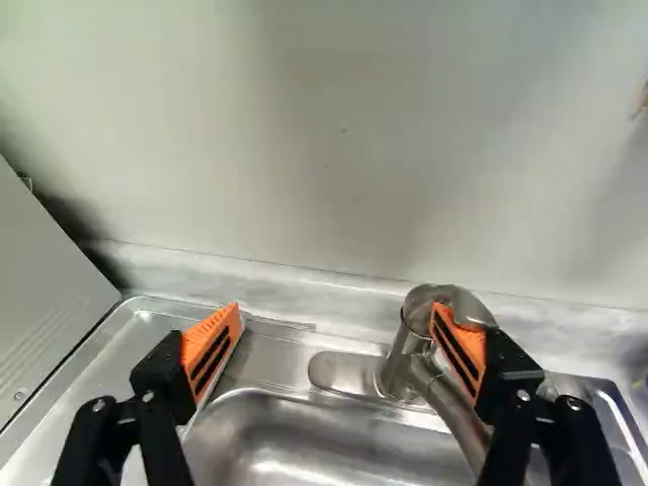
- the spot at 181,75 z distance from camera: 223 millimetres
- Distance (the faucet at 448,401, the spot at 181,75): 368 millimetres
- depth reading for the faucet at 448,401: 184 millimetres
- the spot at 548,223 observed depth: 252 millimetres
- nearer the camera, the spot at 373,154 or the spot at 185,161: the spot at 373,154
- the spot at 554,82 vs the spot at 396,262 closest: the spot at 554,82
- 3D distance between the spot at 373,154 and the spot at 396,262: 154 millimetres
